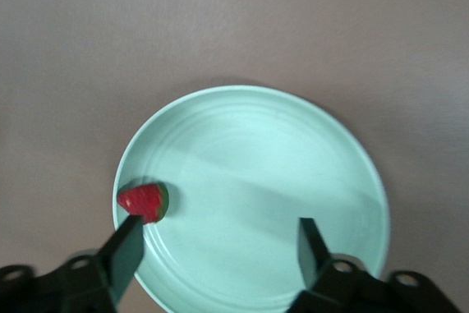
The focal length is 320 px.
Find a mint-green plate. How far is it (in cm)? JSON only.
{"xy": [250, 158], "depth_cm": 24.0}
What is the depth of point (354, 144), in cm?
20.2
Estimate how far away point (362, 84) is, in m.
0.223
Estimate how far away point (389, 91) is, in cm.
22.1
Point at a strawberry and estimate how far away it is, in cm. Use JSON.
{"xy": [145, 200], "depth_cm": 24.0}
